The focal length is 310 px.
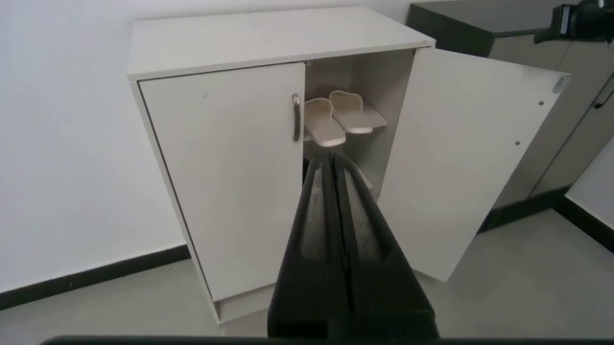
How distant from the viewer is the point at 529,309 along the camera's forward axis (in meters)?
0.965

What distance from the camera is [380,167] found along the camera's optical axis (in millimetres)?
762

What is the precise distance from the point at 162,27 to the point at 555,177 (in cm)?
126.7

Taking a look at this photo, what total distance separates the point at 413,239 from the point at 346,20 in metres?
0.551

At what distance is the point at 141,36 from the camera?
0.502 meters

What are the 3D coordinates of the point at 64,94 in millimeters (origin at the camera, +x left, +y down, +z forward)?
(484, -165, 627)

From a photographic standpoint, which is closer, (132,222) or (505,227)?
(132,222)

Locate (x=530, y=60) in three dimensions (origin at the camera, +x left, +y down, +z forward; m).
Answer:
(-0.476, -0.244, 0.656)

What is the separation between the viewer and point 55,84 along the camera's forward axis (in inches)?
24.10

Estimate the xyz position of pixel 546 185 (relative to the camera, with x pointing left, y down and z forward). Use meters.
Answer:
(-0.844, 0.033, 1.083)

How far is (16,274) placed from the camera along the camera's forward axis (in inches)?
33.15

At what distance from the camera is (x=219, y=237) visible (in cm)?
62.6

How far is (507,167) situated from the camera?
59.6cm

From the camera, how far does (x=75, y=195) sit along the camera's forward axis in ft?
2.507

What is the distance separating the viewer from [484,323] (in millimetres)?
926

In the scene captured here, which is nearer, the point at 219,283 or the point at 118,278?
the point at 219,283

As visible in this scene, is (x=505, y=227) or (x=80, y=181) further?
(x=505, y=227)

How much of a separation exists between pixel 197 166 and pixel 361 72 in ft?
1.550

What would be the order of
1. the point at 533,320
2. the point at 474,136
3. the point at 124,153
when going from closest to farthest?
the point at 474,136 → the point at 124,153 → the point at 533,320

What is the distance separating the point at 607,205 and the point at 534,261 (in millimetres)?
337

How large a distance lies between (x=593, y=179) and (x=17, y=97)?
1.697 meters

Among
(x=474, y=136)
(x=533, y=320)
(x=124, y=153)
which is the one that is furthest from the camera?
(x=533, y=320)

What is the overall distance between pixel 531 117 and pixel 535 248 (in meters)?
0.831
